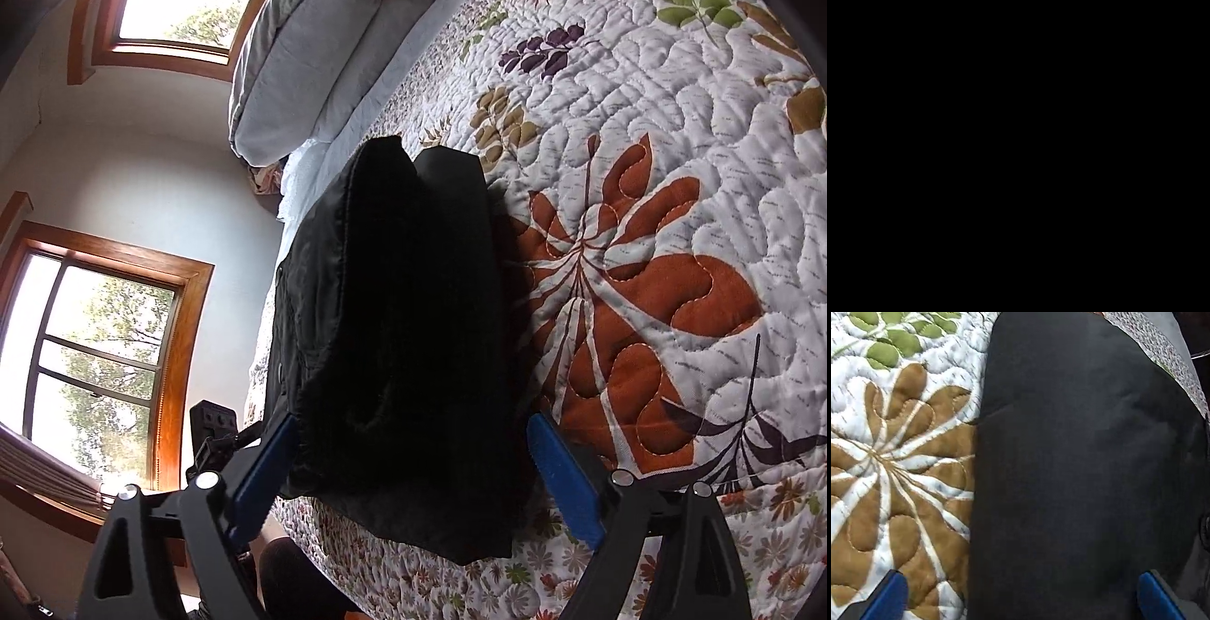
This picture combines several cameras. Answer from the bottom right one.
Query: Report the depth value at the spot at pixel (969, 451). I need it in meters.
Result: 0.160m
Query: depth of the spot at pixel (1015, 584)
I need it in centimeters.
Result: 10.8cm
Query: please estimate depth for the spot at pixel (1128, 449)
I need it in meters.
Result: 0.143m
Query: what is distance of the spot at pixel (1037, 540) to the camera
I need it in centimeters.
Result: 11.5cm
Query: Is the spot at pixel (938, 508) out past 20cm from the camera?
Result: no
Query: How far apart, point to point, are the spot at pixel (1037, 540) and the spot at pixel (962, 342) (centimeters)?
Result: 14.5cm
